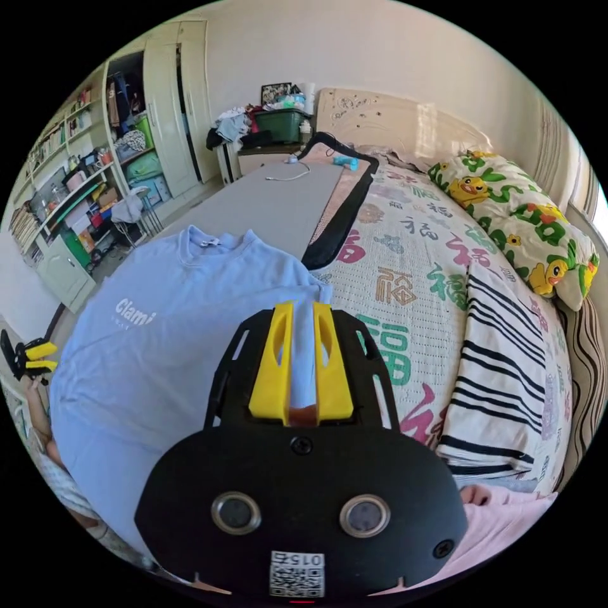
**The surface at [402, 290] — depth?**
29.6 cm

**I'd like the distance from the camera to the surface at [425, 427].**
16.8 cm

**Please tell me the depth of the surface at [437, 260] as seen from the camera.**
34.4 cm

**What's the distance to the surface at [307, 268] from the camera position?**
32.9 cm

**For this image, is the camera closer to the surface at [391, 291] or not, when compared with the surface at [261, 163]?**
yep

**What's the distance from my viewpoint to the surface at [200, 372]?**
20.7 cm

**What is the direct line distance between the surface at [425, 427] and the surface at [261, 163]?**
185.6 cm

